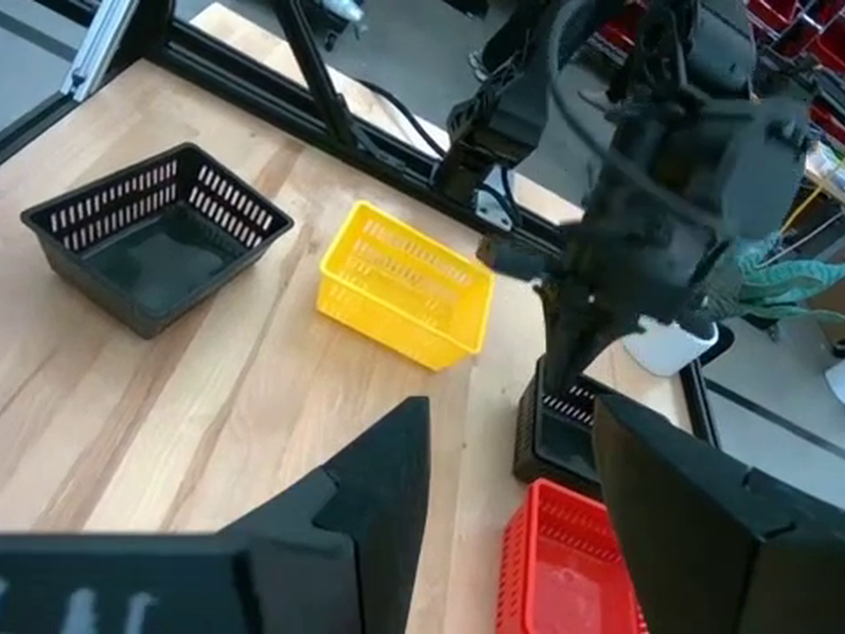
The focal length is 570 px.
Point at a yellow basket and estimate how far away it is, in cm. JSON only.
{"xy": [405, 291], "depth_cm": 56.8}
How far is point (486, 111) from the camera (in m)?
0.580
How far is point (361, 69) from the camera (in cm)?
252.2
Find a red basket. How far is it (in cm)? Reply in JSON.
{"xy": [565, 592], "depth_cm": 44.2}
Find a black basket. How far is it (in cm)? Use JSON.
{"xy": [155, 235], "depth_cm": 46.0}
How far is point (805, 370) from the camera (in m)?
2.971
